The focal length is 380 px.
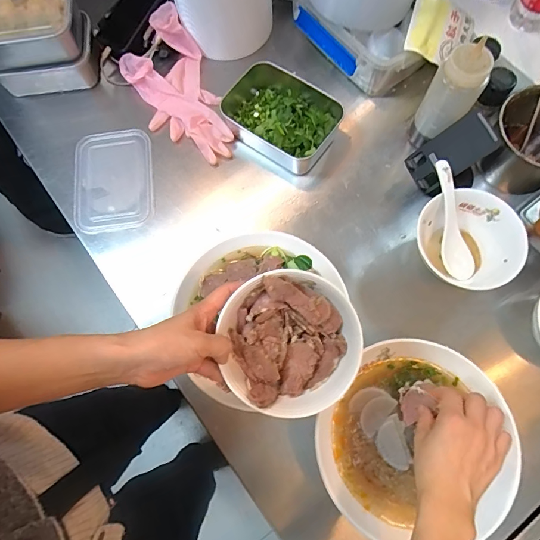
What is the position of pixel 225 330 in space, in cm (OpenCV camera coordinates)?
(-4.6, 6.2, 38.6)

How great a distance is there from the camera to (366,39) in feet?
2.052

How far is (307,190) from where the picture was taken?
640 mm

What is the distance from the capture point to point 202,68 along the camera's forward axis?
0.696 meters

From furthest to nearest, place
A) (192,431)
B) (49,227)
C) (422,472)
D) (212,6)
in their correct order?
(49,227), (192,431), (212,6), (422,472)

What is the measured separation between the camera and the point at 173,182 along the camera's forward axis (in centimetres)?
62.4

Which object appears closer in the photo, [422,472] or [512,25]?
[422,472]

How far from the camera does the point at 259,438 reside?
1.698 ft

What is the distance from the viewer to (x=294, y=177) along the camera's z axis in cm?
63.9

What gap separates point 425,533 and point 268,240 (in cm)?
36.0

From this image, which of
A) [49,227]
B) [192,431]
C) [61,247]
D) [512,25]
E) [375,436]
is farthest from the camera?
[61,247]

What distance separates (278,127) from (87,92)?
37.7cm

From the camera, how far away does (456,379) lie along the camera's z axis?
476mm

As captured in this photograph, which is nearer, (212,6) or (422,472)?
(422,472)

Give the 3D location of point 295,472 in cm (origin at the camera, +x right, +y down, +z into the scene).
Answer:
(3.3, 26.7, 49.8)

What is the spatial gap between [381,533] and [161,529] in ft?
1.098

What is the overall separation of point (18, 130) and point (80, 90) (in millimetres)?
138

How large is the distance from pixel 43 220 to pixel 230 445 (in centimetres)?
120.2

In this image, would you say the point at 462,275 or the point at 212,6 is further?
the point at 212,6

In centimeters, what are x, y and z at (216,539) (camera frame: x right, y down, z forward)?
(-16.8, 83.8, 117.0)

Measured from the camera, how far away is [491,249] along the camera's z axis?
0.547 metres

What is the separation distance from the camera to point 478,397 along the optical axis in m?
0.409

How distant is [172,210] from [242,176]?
13.0cm
